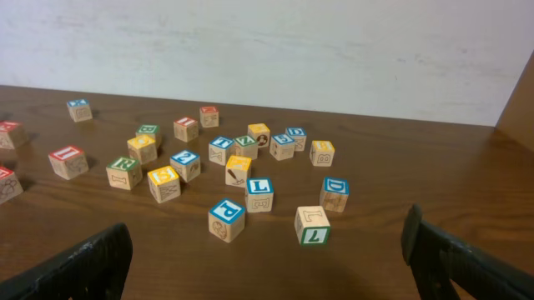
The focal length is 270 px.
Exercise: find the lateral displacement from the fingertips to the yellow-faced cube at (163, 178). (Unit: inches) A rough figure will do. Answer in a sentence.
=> To line the gripper up with the yellow-faced cube at (163, 178), it needs to move 5in left.
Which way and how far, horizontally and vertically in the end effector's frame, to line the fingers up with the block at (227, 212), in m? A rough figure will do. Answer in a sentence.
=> In gripper coordinates, pointing the fingers straight at the block at (227, 212) calls for a shift of 0.04m left and 0.11m down.
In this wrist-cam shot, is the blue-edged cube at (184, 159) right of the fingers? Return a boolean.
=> False
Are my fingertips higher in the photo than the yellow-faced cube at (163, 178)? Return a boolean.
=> False.
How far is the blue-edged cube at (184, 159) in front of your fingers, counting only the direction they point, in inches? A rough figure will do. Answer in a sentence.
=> The along-axis distance from the fingertips to the blue-edged cube at (184, 159) works out to 10in.
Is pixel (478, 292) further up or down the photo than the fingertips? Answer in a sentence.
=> Pixel (478, 292) is further down in the photo.
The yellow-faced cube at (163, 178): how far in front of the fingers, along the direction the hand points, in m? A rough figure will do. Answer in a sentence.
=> Along where the gripper points, the separation between its tips and the yellow-faced cube at (163, 178) is 0.21m.
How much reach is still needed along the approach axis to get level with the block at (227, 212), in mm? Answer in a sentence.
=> In the gripper's forward direction, the gap from the tips to the block at (227, 212) measures 160mm.
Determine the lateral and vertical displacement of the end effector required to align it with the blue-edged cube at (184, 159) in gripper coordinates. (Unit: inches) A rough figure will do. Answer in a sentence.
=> In gripper coordinates, pointing the fingers straight at the blue-edged cube at (184, 159) calls for a shift of 4in left and 4in down.
